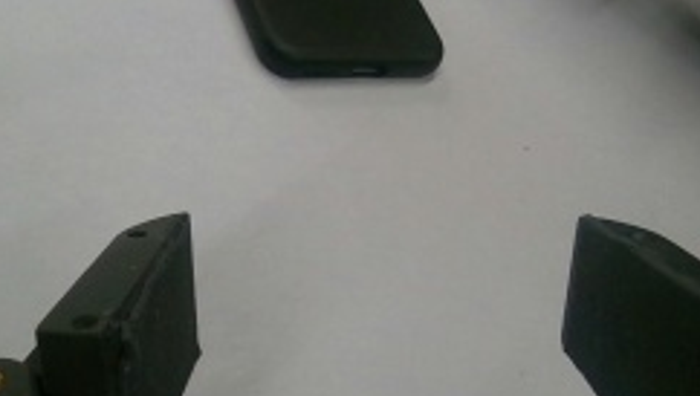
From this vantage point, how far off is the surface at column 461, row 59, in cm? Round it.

I'd estimate 27 centimetres.

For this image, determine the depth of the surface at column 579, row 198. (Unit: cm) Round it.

The depth is 25 centimetres.

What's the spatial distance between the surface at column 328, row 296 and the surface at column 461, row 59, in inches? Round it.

Looks like 5 inches.

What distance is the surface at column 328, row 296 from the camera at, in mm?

Maybe 181 millimetres.

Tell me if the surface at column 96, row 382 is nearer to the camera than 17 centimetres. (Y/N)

Y

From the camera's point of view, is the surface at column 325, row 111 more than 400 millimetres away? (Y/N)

N

